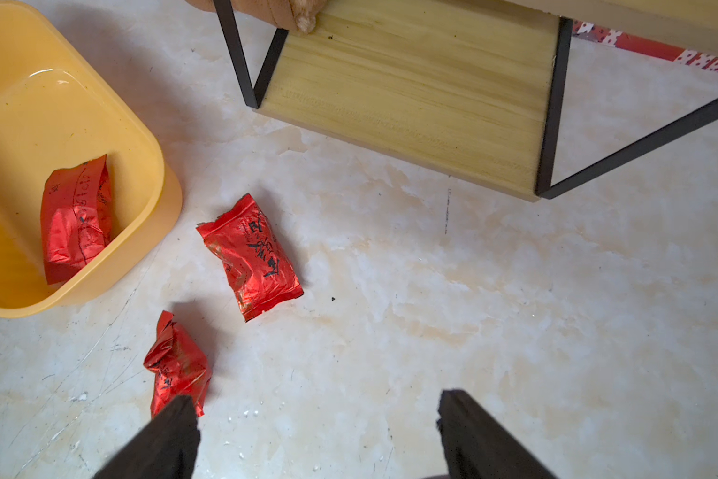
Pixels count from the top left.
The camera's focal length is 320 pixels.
Prompt: Along whichever side is longest, how long is the red packet @ (240, 239)? Reply in plain English.
Response: 3.4 inches.

Prompt: I want to know how far the red packet @ (240, 239) is from the camera. Reply in plain English.
Response: It's 10.7 inches away.

Prompt: Not the length, the width: how wide is the red packet @ (240, 239)? Reply in plain English.
Response: Roughly 2.1 inches.

Prompt: Can you estimate how far the red packet @ (240, 239) is from the red tea bag @ (177, 361)? Reply in plain English.
Response: Around 3.9 inches, point to point.

Prompt: Find the distance between the red tea bag @ (177, 361) and the camera. Reply in plain English.
Response: The red tea bag @ (177, 361) sits about 9.2 inches away.

